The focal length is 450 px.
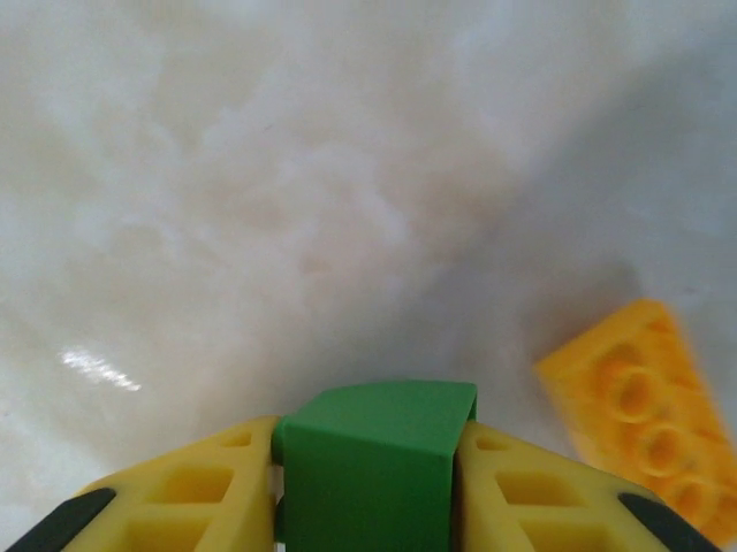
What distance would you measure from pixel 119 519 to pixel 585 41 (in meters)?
0.131

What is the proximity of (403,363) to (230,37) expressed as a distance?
8.1 centimetres

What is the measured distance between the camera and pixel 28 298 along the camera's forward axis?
9.3cm

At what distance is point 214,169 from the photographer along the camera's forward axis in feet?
0.316

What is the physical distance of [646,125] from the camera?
11.1 centimetres

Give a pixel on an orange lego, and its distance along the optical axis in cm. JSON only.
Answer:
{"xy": [645, 408], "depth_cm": 10.5}

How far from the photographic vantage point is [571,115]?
0.354 feet

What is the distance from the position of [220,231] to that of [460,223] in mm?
54

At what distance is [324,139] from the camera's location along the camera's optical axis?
99 millimetres

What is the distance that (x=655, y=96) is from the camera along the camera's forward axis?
11.1cm

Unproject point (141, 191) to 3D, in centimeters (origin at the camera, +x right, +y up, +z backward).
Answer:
(-4.6, 1.9, -9.4)

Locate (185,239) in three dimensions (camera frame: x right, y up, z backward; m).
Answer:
(-0.037, 0.009, -0.097)

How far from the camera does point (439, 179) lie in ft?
0.342

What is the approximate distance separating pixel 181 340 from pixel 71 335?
0.073 ft

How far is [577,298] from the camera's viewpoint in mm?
112

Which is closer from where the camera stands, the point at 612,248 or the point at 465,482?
the point at 465,482

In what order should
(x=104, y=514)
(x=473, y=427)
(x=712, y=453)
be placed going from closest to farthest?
(x=104, y=514)
(x=473, y=427)
(x=712, y=453)

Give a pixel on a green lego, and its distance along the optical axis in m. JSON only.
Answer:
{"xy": [374, 472], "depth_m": 0.071}
